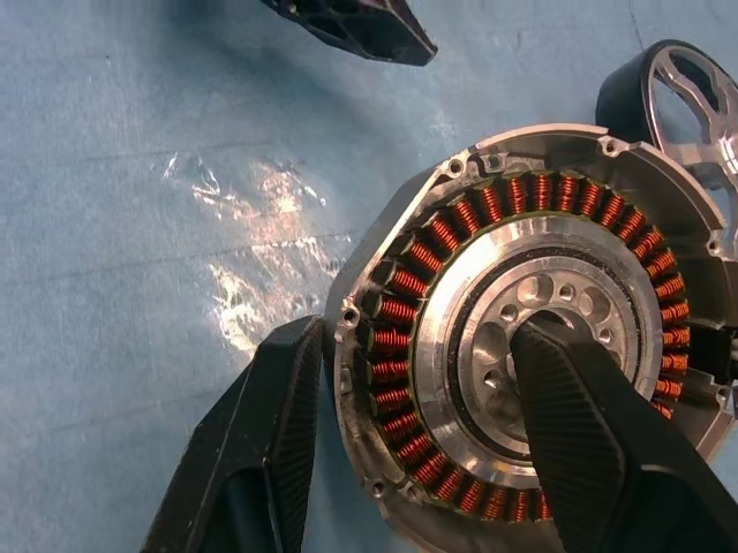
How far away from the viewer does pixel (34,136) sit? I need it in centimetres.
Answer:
13 cm
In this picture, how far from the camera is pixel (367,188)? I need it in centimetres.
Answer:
14 cm
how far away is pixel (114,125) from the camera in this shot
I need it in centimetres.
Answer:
13 cm
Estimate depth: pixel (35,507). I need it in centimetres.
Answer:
10 cm
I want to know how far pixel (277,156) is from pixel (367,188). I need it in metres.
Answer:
0.03 m
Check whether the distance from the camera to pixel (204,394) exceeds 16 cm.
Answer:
no
